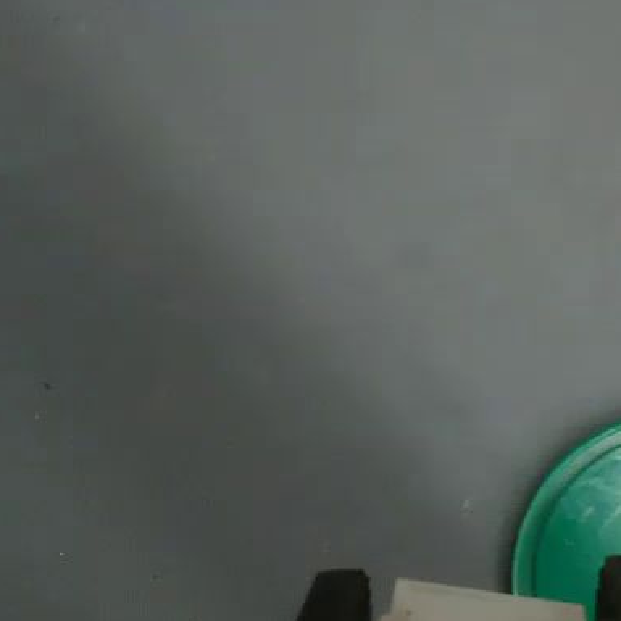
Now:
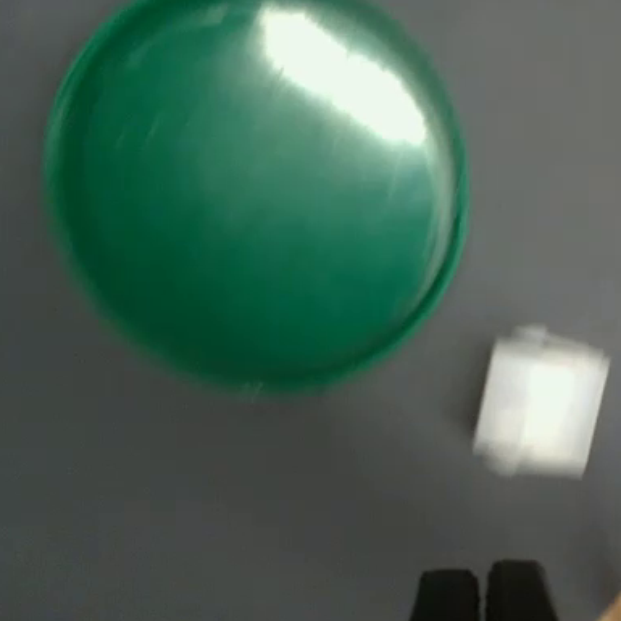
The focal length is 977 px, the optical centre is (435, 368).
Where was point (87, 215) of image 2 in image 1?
[553, 535]
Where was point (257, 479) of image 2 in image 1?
out of view
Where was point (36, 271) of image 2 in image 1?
[490, 562]
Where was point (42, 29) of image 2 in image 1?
[561, 383]
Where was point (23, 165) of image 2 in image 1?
[509, 479]
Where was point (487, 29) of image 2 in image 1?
out of view
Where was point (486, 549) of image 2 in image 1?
out of view
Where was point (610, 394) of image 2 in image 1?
out of view
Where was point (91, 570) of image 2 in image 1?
out of view
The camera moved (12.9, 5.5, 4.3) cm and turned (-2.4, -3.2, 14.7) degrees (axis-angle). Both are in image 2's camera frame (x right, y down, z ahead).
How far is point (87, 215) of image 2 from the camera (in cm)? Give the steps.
In image 1: (553, 535)
Lens distortion: small
Corrected for the turn = (553, 535) rotated by (2.4, 3.2, -14.7) degrees = (641, 453)
Disparity in x = 641 - 87 = 554 px
Pixels from centre = 641 - 435 = 206 px
Depth = (focal length * move right - pixels from centre * move ahead) / disparity = (977 * 12.9 - 206 * 4.3) / 554 = (12603.3 - 885.8) / 554 = 11717.5 / 554 = 21.2 cm
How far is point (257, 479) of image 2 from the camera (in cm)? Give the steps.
In image 1: out of view, so can't triangulate
Depth: about 22.4 cm
